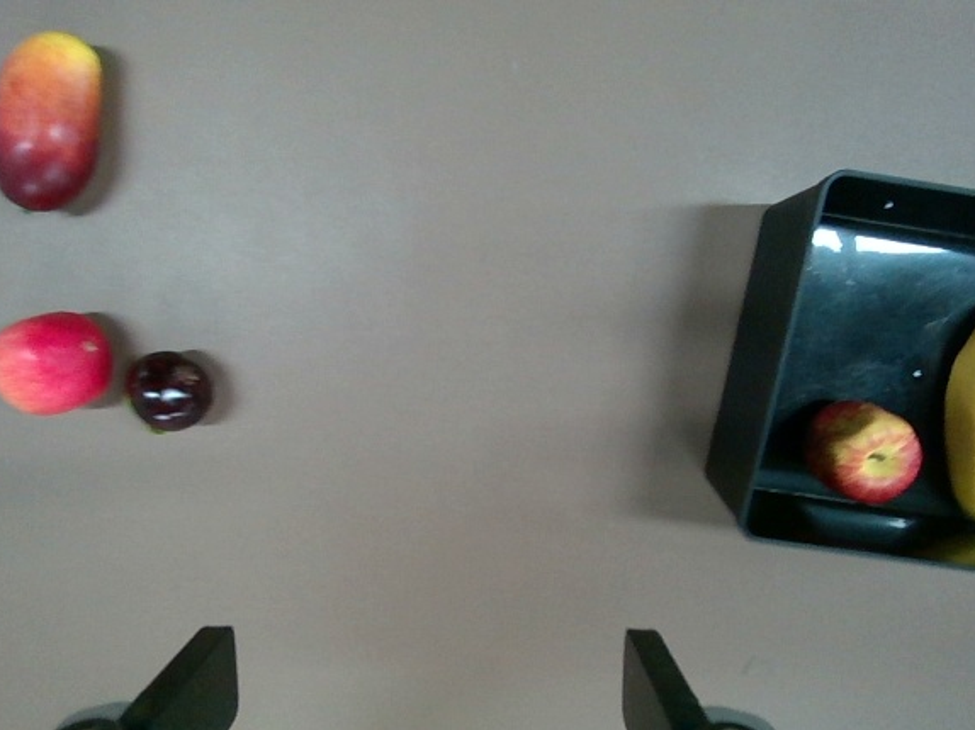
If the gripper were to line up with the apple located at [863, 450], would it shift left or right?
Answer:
right
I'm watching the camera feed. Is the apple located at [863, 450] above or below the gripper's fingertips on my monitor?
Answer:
above
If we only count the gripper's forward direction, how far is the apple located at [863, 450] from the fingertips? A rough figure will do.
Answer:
around 30 cm
